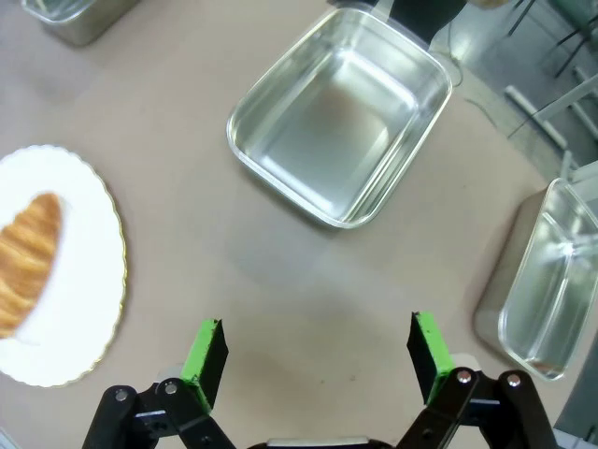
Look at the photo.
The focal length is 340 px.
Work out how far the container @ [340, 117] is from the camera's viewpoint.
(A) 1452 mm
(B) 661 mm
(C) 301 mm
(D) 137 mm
(C)

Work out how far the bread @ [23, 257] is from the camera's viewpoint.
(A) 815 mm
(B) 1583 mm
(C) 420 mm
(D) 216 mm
(D)

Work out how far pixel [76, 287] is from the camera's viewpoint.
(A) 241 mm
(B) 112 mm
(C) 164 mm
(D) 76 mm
(A)

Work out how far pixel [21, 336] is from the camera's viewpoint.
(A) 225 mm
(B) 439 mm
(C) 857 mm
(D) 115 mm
(A)

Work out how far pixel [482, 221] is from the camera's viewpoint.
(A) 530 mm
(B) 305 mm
(B)

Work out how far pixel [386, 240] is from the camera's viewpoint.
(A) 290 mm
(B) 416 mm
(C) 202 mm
(A)

